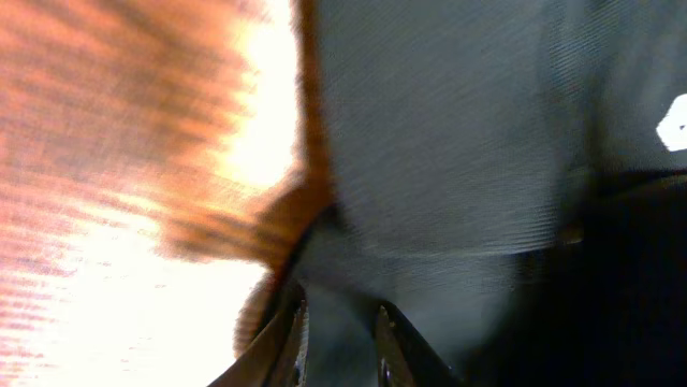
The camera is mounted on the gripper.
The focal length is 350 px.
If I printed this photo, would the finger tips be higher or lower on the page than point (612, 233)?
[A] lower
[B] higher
A
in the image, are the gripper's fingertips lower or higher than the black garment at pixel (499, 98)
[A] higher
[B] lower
B
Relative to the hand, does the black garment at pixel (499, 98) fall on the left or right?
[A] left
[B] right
B
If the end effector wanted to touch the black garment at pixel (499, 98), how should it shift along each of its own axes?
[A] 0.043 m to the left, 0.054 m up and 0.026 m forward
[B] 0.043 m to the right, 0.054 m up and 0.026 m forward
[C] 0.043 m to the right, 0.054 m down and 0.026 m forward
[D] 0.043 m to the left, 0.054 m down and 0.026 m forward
B
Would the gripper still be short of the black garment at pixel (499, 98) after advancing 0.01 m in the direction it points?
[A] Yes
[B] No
A
